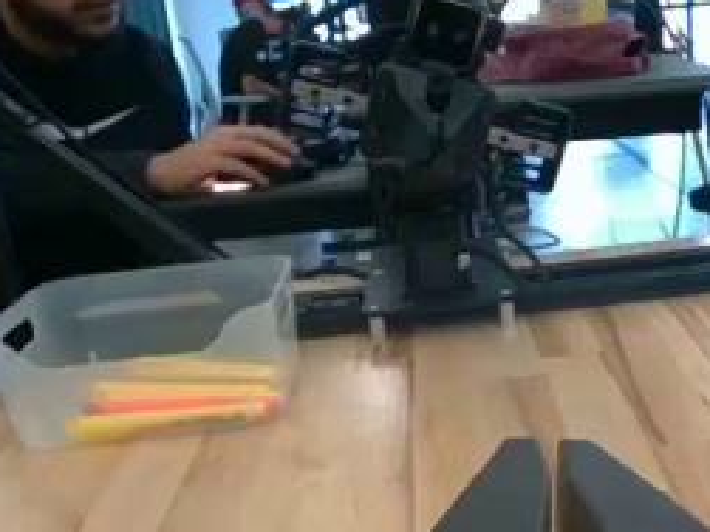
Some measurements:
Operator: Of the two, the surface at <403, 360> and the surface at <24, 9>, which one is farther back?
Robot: The surface at <24, 9>
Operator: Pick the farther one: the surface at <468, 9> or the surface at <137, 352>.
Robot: The surface at <137, 352>
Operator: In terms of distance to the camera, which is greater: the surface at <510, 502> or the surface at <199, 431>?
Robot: The surface at <199, 431>
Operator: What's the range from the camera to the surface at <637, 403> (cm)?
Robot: Roughly 55.6 cm
